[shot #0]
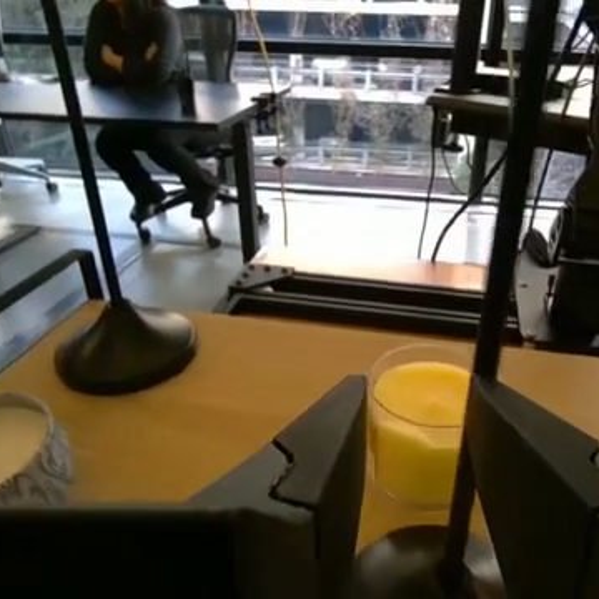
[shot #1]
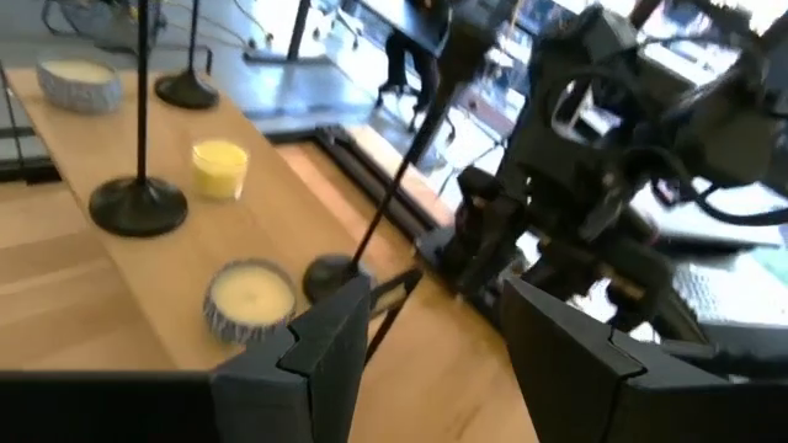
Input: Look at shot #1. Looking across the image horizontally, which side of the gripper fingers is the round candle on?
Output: Left
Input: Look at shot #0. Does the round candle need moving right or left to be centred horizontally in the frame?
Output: Left
